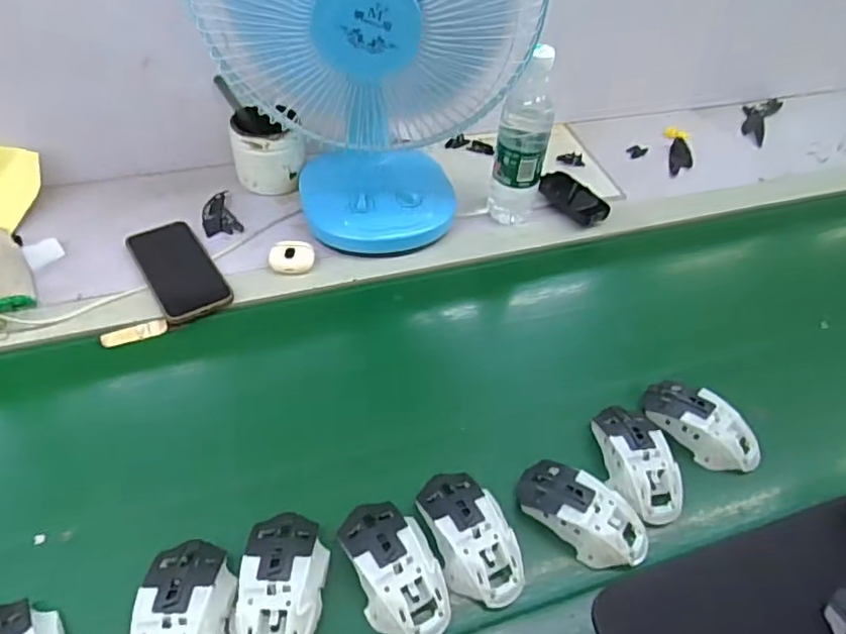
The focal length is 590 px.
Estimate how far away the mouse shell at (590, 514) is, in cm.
52.0
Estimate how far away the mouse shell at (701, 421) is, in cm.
59.2
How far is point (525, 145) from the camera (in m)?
0.720
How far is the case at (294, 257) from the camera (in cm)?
72.1
